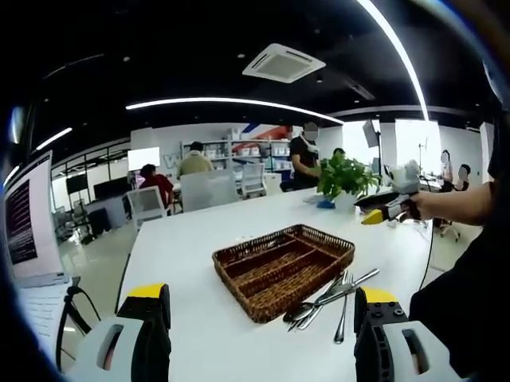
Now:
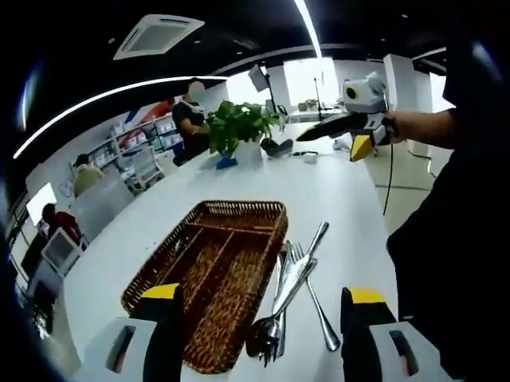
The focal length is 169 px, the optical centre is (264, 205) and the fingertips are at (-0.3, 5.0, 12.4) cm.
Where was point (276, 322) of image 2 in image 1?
[313, 308]
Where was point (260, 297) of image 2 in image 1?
[312, 292]
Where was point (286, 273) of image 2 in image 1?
[336, 286]
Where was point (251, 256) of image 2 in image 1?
[319, 269]
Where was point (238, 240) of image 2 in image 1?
[315, 257]
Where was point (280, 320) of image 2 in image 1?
[317, 309]
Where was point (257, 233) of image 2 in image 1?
[330, 255]
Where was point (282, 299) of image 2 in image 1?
[325, 298]
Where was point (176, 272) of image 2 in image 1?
[264, 257]
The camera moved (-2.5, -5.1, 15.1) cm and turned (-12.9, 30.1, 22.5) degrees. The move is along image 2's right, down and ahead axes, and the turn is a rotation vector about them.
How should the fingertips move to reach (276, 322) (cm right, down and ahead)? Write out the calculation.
In image 1: (313, 308)
Lens distortion: too large to triangulate
Depth by eye ≈ 20.2 cm
Right of the camera ≈ 1.6 cm
Down from the camera ≈ 17.0 cm
Offset = (right, down, depth) - fingertips = (1.6, 17.0, 20.2) - (-0.3, 5.0, 12.4) = (1.9, 12.0, 7.8) cm
Between the fingers? no
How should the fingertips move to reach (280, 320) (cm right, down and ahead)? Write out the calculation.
In image 1: (317, 309)
Lens distortion: too large to triangulate
Depth by eye ≈ 20.7 cm
Right of the camera ≈ 2.3 cm
Down from the camera ≈ 16.9 cm
Offset = (right, down, depth) - fingertips = (2.3, 16.9, 20.7) - (-0.3, 5.0, 12.4) = (2.6, 11.9, 8.3) cm
Between the fingers? no
